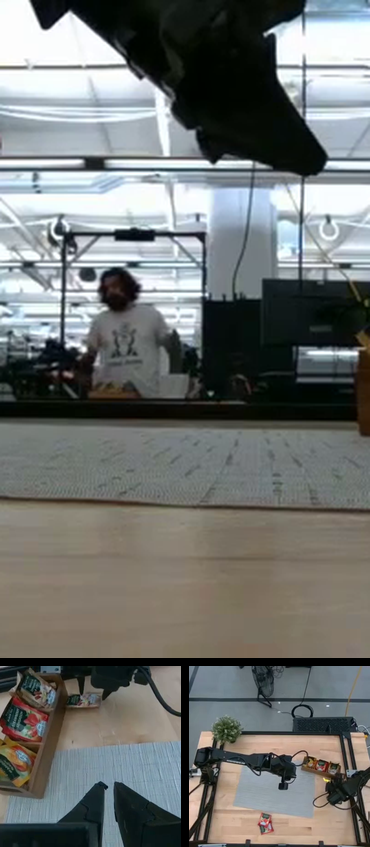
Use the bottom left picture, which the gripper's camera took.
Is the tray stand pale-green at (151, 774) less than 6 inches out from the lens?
no
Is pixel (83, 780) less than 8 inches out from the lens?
no
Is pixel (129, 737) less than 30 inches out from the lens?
yes
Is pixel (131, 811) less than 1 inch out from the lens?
no
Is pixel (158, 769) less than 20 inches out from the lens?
yes
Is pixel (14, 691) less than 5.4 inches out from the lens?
no
